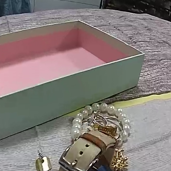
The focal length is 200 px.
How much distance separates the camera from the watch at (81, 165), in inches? 4.2 inches
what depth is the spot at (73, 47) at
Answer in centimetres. 35.6 centimetres
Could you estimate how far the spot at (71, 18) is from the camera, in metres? 0.495 metres
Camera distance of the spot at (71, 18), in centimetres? 49.5 centimetres
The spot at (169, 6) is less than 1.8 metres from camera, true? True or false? true
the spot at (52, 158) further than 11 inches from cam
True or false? false
